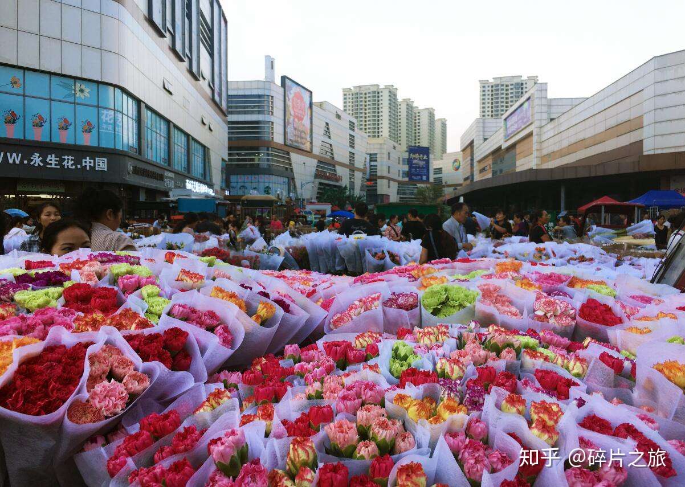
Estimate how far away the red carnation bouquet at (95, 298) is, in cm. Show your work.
Edge pixels: (62, 296), (121, 301)
Actual size ≈ 26.2 cm
Apparent size = √((121 - 62)² + (301 - 296)²) = 59 px
Focal length ≈ 460 px
Distance from the camera = focal length × actual size / apparent size = 460 × 26.2 / 59 = 204.3 cm
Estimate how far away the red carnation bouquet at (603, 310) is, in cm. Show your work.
Edge pixels: (580, 305), (622, 323)
Actual size ≈ 21.1 cm
Apparent size = √((622 - 580)² + (323 - 305)²) = 46 px
Distance from the camera = focal length × actual size / apparent size = 460 × 21.1 / 46 = 211.0 cm
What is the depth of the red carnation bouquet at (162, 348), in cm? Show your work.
Edge pixels: (124, 337), (188, 337)
Actual size ≈ 23.1 cm
Apparent size = 188 - 124 = 64 px
Distance from the camera = focal length × actual size / apparent size = 460 × 23.1 / 64 = 166.0 cm
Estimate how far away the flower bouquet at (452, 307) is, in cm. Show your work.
Edge pixels: (420, 299), (477, 299)
Actual size ≈ 28.4 cm
Apparent size = 477 - 420 = 57 px
Distance from the camera = focal length × actual size / apparent size = 460 × 28.4 / 57 = 229.2 cm
